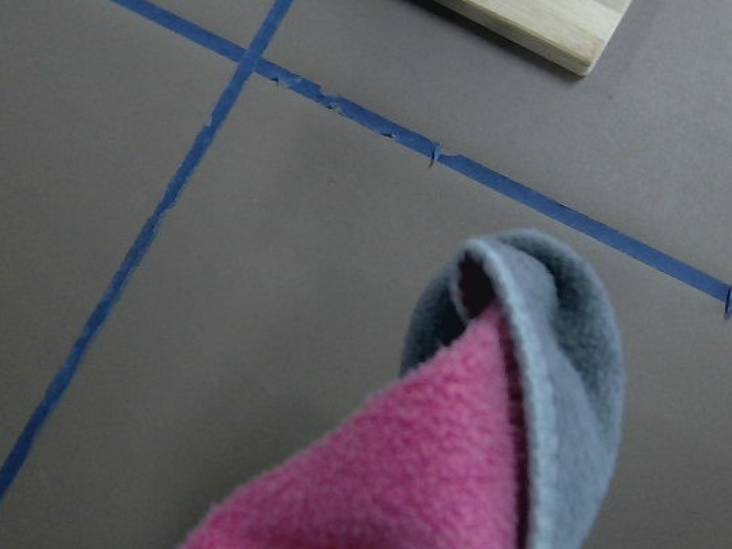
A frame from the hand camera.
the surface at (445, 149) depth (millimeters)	364
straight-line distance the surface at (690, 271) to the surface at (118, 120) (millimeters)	344
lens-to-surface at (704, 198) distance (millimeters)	347
